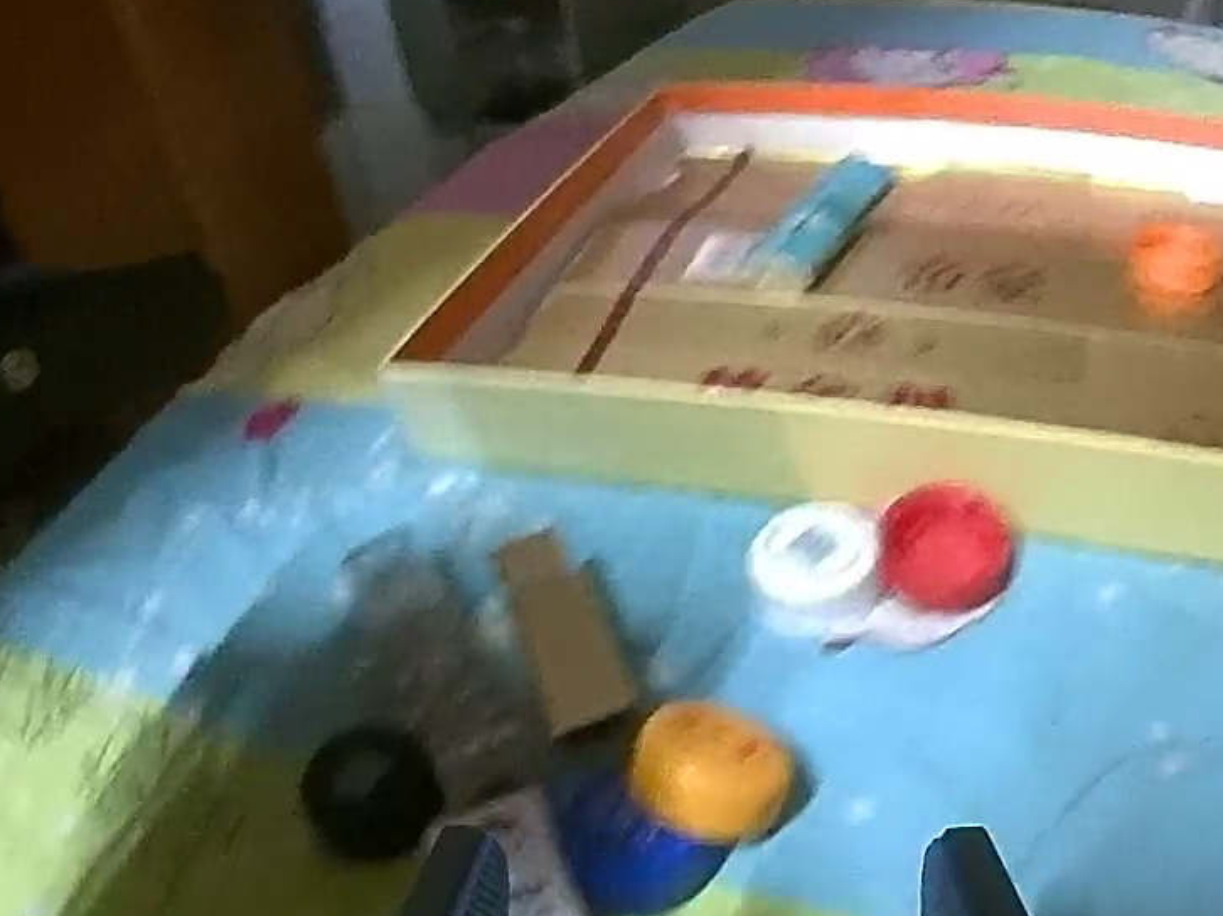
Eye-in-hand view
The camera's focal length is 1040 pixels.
Q1. Reading the picture downward from its upper edge, which comes last, the orange lid or the red round cap seen at (950, 543)?
1: the red round cap 2: the orange lid
A1. 2: the orange lid

Q2. If I tell you to grab whichever is farther right in the image, which do you take, the orange lid or the red round cap seen at (950, 543)?
1: the orange lid 2: the red round cap
A2. 2: the red round cap

Q3. If you trim the photo inward from its left edge, which gets cut off first, the red round cap seen at (950, 543) or the orange lid?
1: the red round cap 2: the orange lid
A3. 2: the orange lid

